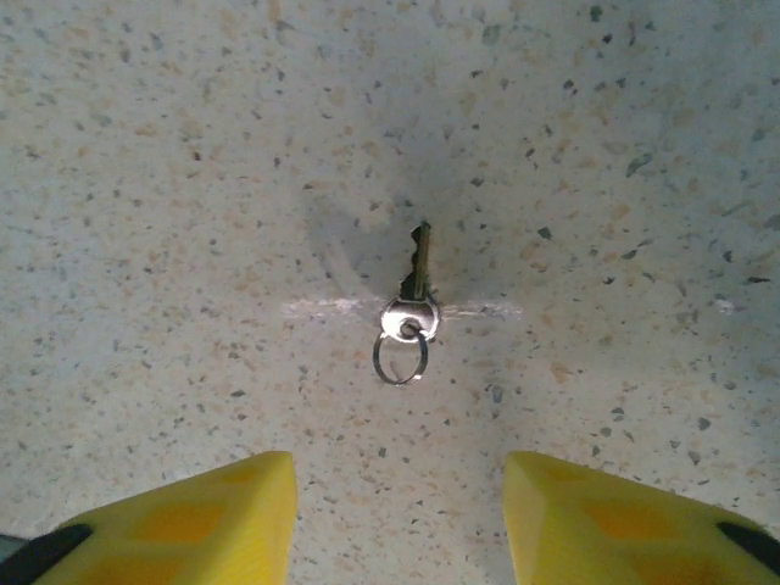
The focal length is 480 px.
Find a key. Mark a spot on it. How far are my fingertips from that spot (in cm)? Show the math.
Where the fingertips would meet: at (398, 474), depth ≈ 9.3 cm
Key: at (416, 283), depth ≈ 11.2 cm
Forward = object depth − fingertip depth = 11.2 − 9.3 = 1.9 cm
Right of the fingertips ≈ 0.4 cm
Down from the fingertips ≈ -3.8 cm
Straight-line distance = √(forward² + right² + down²) = √(1.9² + 0.4² + (-3.8)²) = 4.3 cm
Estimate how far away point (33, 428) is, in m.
0.19
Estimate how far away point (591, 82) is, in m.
0.09
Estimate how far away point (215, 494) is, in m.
0.07
